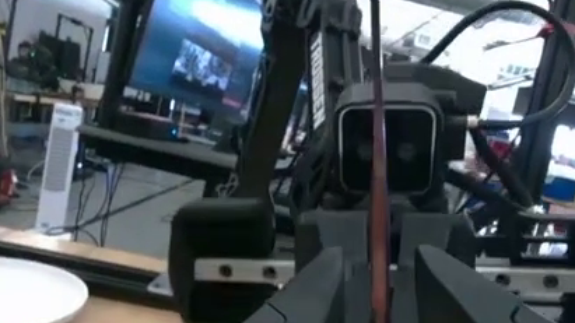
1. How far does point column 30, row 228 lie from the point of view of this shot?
334.6 cm
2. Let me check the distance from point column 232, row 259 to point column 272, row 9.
35.2 cm
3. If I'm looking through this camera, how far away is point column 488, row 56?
434.5 cm
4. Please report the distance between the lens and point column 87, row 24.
491.2 cm
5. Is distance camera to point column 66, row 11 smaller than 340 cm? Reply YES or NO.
NO
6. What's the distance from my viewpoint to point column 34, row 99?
445.6 cm
